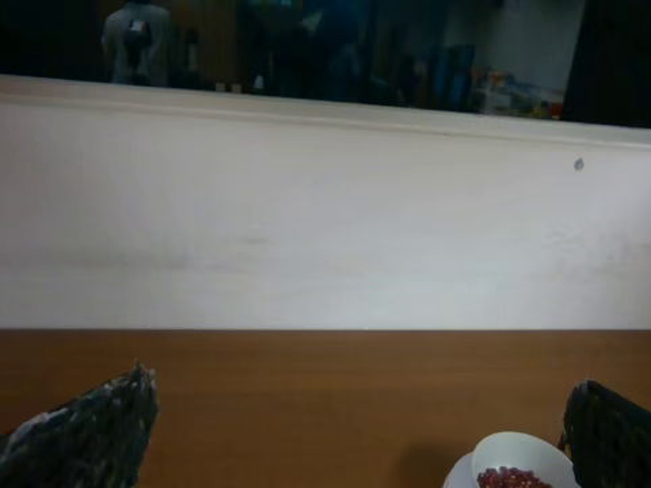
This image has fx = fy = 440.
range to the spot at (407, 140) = 66.5 cm
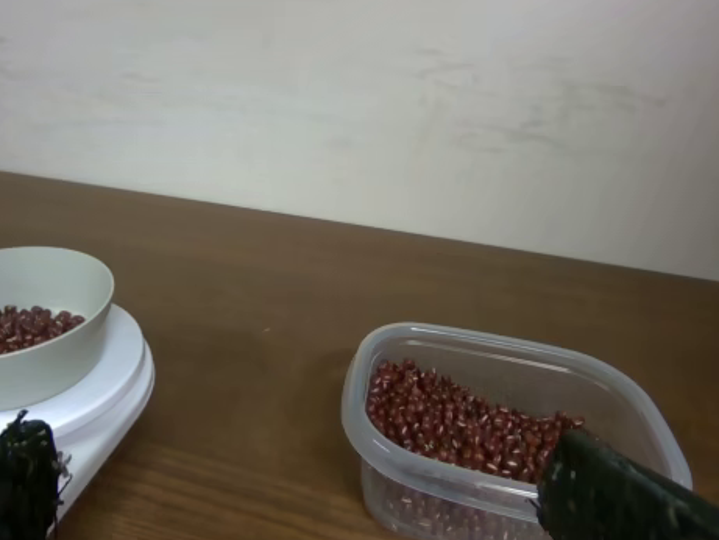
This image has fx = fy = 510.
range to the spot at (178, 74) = 57.5 cm
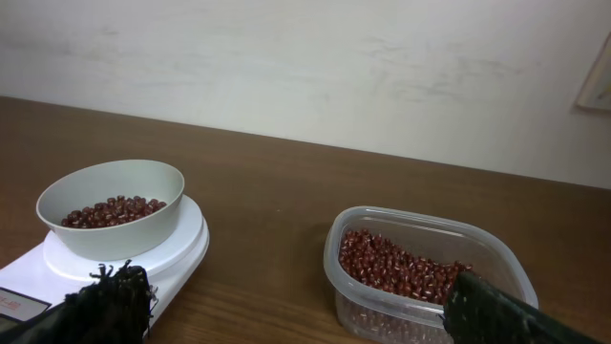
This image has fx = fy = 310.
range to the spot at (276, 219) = 41.0 cm
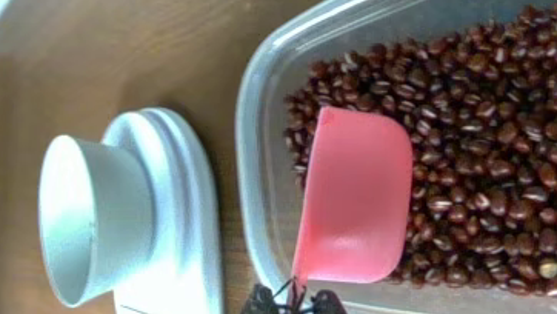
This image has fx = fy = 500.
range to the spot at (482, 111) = 16.6 cm
